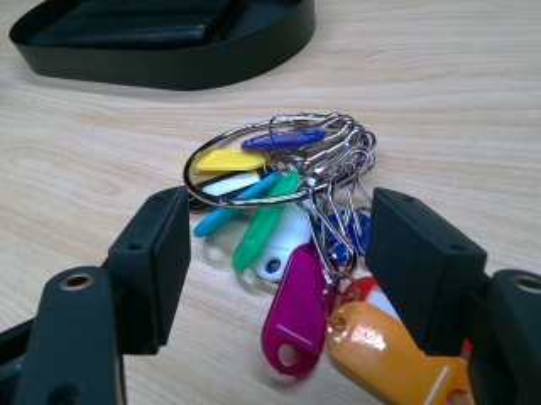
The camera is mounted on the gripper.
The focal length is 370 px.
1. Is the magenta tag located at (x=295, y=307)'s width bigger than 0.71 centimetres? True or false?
true
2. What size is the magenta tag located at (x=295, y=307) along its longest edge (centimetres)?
3.8 centimetres
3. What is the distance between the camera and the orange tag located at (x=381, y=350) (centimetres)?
11.1 centimetres
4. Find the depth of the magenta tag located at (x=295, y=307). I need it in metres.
0.123 metres
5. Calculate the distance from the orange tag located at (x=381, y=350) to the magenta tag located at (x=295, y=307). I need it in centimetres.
2.9 centimetres
